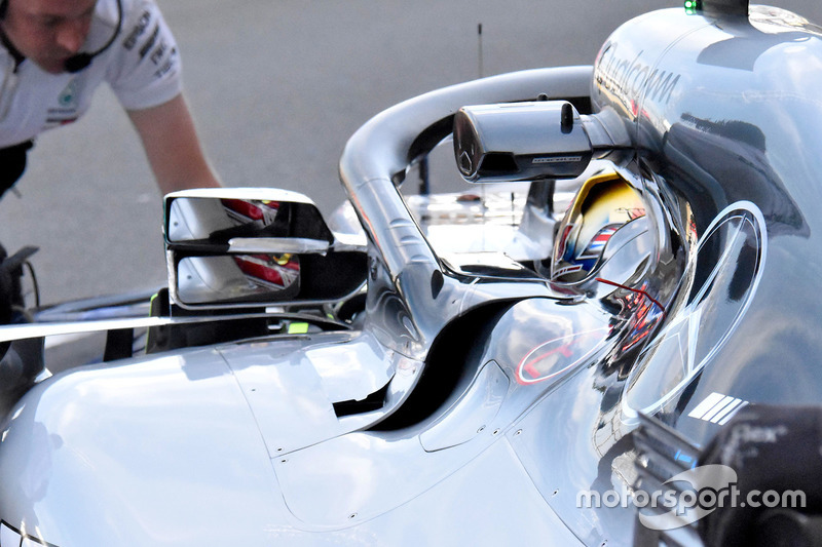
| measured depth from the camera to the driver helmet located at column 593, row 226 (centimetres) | 184.6 |
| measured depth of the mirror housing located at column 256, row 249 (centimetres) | 183.0 |
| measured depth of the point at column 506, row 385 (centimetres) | 150.2 |
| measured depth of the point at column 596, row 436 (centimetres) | 137.5 |
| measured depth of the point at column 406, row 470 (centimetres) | 145.5 |
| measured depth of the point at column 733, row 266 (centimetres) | 134.0 |
